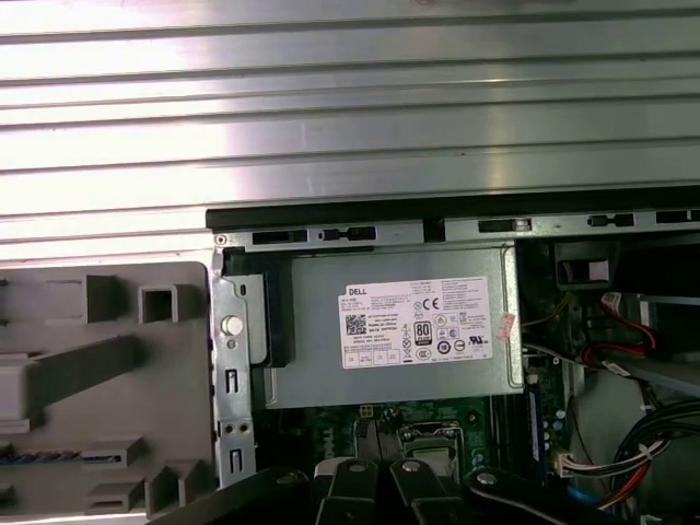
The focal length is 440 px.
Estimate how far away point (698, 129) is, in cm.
38.6
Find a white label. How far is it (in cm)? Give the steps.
Location: (409, 322)
Opposite edges: (341, 327), (489, 317)
Apparent size = sqrt((489 - 341)^2 + (327 - 317)^2) = 148 px
Actual size ≈ 7.6 cm
Distance = focal length * actual size / apparent size = 440 * 7.6 / 148 = 22.6 cm
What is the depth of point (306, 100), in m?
0.384
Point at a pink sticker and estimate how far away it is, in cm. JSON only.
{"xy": [509, 317], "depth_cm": 22.3}
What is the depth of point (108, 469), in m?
0.364
